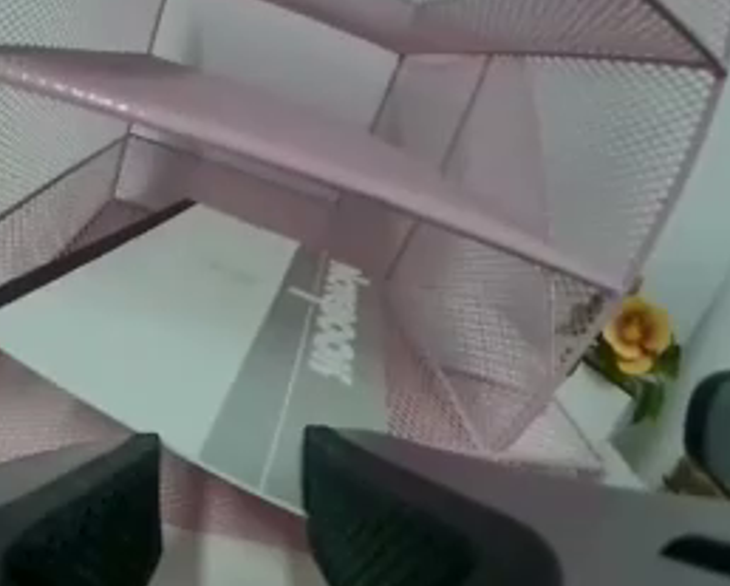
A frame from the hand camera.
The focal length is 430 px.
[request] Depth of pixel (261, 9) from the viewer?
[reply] 12.8 in.
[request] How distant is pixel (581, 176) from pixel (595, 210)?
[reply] 0.7 in.
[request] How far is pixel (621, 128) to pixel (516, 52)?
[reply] 3.6 in.
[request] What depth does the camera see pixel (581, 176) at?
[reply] 6.5 in.
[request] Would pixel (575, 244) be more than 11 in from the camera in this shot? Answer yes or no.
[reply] No.
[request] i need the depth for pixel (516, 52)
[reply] 8.2 in.
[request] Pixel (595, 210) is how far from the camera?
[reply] 6.1 in.
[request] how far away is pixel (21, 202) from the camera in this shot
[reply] 6.0 in.
